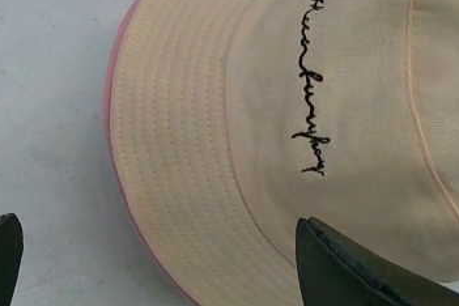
(1) how far forward must the claw go to be level with the pink hat seen at (113, 115)
Report lengths in inches. Digits only.
Solution: 4.3
(2) The tan hat seen at (390, 109) is on the left or the right of the end effector?
Solution: right
(3) How much do the fingers need to go left or right to get in line with the pink hat seen at (113, 115) (inches)? Digits only. Count right as positive.
Solution: -1.2
(4) how far in front of the tool tip is the tan hat seen at (390, 109), along the approach
Report lengths in inches. Digits only.
Solution: 2.7
